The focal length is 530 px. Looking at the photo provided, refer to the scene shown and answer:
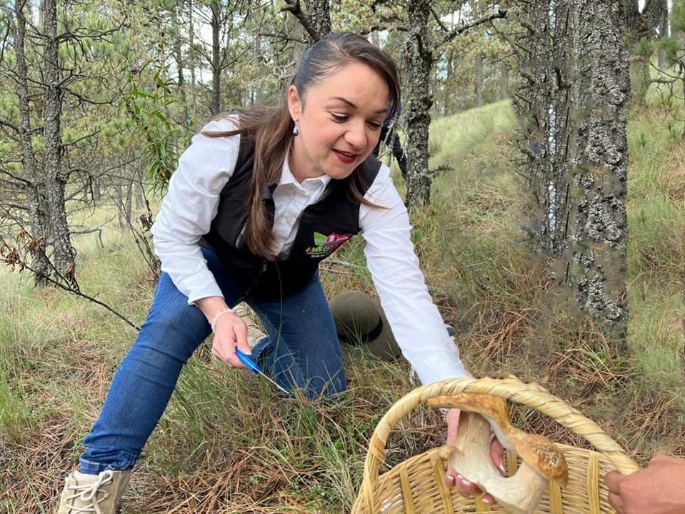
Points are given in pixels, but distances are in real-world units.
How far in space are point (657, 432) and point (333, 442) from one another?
3.54 ft

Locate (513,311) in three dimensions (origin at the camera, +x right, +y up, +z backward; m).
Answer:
(0.79, -0.25, -2.44)

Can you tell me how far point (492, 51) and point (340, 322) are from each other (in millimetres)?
7527

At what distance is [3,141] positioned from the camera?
6661mm

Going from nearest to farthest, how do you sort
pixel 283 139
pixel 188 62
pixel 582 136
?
pixel 283 139 < pixel 582 136 < pixel 188 62

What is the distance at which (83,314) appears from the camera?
11.4ft

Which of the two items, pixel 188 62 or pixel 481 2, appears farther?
pixel 188 62

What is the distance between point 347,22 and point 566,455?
6342 mm

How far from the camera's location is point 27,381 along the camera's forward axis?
2536 millimetres

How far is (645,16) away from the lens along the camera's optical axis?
5698 mm

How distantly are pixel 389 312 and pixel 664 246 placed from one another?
1929mm

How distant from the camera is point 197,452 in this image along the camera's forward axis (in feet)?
6.02

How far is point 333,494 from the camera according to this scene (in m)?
1.60

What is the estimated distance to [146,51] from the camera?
11.9 feet

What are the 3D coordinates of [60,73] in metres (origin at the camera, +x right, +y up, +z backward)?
(-2.80, 1.81, -5.21)

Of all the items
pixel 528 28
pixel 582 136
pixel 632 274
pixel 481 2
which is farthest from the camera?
pixel 481 2

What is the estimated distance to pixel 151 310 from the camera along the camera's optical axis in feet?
5.80

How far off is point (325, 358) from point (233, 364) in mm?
668

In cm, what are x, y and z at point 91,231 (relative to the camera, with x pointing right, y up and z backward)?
(-268, 27, -561)

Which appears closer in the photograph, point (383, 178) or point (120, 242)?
point (383, 178)

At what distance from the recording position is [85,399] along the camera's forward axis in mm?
2302

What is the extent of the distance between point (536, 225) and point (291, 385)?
5.09 ft

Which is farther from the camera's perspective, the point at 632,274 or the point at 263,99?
the point at 263,99
